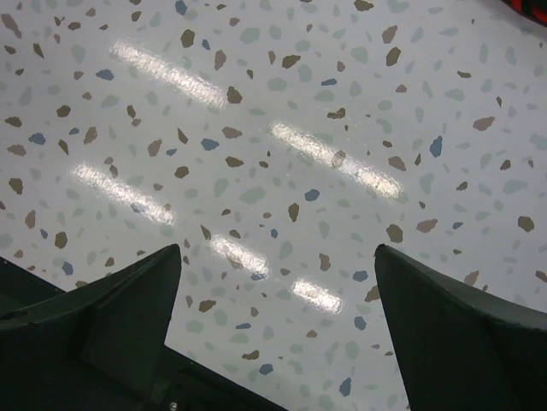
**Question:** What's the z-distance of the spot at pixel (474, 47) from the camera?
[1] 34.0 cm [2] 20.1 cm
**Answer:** 1

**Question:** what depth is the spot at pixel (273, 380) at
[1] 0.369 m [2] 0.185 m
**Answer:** 1

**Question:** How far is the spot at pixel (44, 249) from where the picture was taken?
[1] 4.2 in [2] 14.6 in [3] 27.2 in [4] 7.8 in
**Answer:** 2

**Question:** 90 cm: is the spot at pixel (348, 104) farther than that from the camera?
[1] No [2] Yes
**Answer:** 1

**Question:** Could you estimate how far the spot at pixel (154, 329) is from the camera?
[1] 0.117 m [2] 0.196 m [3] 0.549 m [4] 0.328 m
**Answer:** 1

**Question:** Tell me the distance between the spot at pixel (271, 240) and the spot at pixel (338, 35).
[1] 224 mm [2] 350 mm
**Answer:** 1

